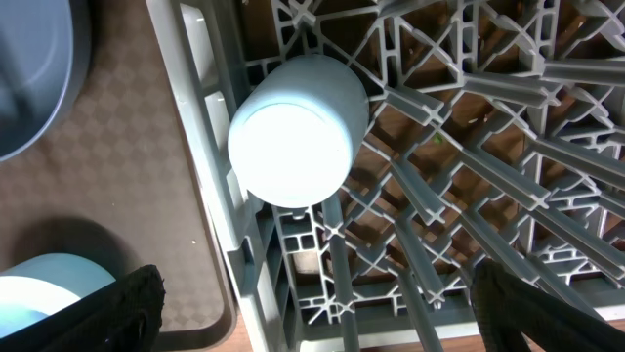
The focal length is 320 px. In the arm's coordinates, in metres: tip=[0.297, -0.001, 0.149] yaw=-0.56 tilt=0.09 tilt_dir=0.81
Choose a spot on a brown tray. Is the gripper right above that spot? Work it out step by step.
Brown tray: pixel (101, 201)
Where the gripper would land: (307, 208)
Offset right in the picture: about -0.171 m
Offset up in the picture: about -0.045 m (measured in the arm's xy plane; from this camera angle, the point appears above the landing spot)
Picture right, in the arm's axes = (cos(yaw), sin(yaw)) = (cos(-0.56), sin(-0.56)) = (0.847, -0.531)
Picture up, in the arm's axes = (-sin(yaw), cos(yaw)) = (0.531, 0.847)
Move = offset right * picture right + offset up * picture up = -0.171 * (0.847, -0.531) + (-0.045) * (0.531, 0.847) = (-0.169, 0.053) m
Goal = tip + move = (0.297, -0.001) + (-0.169, 0.053) = (0.128, 0.052) m
Length of the move = sqrt((-0.169)^2 + 0.053^2) = 0.177 m
Lined up (within 0.02 m)? 0.177 >= 0.02, so no
